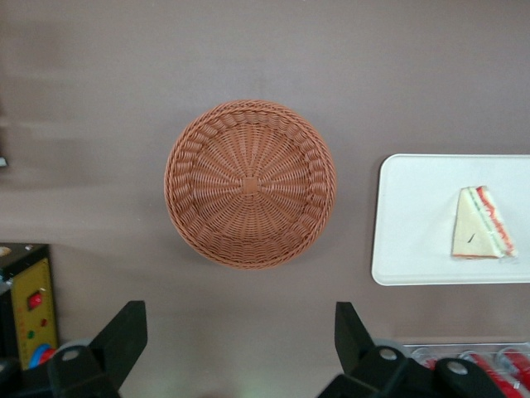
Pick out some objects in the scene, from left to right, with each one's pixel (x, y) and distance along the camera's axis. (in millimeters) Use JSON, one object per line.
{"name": "yellow black control box", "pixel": [28, 329], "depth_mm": 545}
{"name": "brown wicker basket", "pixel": [249, 184], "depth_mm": 587}
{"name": "white rectangular tray", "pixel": [416, 204], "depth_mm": 626}

